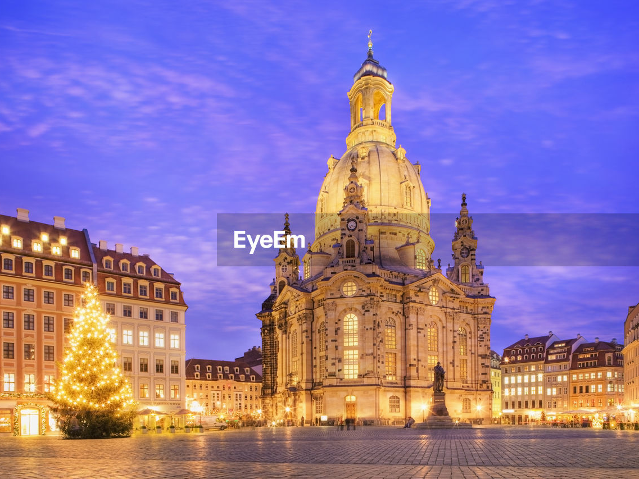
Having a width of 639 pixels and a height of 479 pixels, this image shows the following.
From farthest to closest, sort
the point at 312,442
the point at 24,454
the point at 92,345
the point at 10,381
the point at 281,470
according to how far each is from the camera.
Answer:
the point at 10,381 → the point at 92,345 → the point at 312,442 → the point at 24,454 → the point at 281,470

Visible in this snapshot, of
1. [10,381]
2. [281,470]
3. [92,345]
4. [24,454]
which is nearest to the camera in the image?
[281,470]

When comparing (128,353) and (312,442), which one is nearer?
(312,442)

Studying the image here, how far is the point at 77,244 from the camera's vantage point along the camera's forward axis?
73884mm

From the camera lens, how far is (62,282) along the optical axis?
69.1 meters

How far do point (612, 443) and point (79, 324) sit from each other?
30.1 m

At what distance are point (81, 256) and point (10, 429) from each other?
19236mm

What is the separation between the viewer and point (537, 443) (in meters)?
30.8

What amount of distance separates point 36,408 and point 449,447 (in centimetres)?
3450

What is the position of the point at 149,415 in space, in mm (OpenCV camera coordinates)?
(-16502, 17102, 68003)

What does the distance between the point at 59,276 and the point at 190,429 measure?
21.7m

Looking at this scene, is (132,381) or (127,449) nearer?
(127,449)

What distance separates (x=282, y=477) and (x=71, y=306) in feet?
195

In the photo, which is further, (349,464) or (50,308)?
(50,308)

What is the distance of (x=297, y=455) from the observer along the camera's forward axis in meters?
23.5

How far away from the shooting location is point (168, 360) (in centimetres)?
7638

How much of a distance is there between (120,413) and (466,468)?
100ft

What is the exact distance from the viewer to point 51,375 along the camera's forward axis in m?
66.3

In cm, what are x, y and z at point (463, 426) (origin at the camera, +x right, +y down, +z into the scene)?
(1479, 1924, 7189)

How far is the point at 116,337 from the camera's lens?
236 feet

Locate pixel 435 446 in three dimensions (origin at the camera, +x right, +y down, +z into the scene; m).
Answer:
(4.71, 8.40, 28.34)

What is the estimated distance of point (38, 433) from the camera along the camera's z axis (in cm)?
5138

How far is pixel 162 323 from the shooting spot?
7695 centimetres
